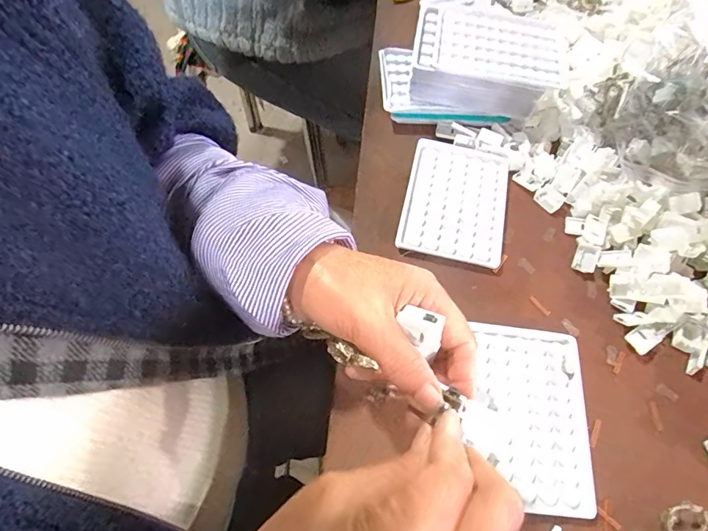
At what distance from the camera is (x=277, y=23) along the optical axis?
688 millimetres

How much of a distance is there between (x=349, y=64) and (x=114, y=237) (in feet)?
2.025

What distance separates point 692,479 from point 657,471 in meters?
0.027

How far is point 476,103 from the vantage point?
40.9 cm

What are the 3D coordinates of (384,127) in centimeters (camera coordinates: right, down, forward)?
(3.4, -14.9, 44.7)

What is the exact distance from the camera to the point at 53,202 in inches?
7.86

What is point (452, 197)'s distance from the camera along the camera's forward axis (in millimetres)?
395

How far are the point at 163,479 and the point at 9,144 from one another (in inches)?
8.50

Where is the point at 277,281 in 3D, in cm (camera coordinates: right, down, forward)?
(-4.2, 0.9, 24.5)

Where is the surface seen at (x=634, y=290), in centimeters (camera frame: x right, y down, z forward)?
(24.4, 2.2, 33.7)

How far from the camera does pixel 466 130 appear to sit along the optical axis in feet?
1.383

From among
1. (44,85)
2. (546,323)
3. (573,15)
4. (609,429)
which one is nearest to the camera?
(44,85)

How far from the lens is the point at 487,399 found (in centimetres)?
30.8

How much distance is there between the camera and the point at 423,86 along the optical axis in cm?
40.7

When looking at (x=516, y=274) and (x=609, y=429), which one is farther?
(x=516, y=274)

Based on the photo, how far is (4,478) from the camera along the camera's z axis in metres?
0.195

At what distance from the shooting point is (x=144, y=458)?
271mm

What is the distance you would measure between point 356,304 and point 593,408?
0.219 metres

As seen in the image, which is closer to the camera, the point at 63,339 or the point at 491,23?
the point at 63,339

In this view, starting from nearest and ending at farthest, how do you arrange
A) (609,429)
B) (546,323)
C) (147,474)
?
(147,474)
(609,429)
(546,323)

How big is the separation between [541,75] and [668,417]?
0.321m

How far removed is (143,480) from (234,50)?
2.220 ft

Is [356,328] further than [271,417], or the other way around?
[271,417]
